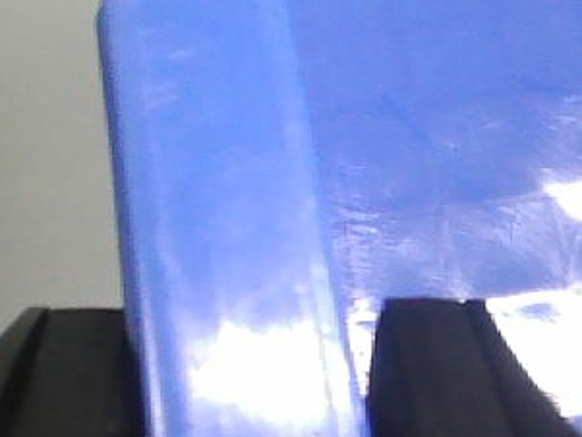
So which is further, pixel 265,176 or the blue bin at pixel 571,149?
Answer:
The blue bin at pixel 571,149.
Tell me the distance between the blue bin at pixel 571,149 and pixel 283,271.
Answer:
Roughly 21.3 centimeters.
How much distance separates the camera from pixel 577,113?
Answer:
Roughly 29.8 centimeters.
